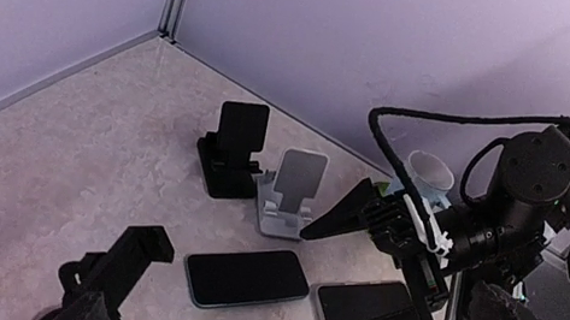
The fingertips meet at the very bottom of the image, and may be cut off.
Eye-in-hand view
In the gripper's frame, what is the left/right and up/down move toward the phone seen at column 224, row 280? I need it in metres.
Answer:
0.071 m to the left, 0.302 m down
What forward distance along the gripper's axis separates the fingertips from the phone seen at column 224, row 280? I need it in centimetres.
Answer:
27.0 cm
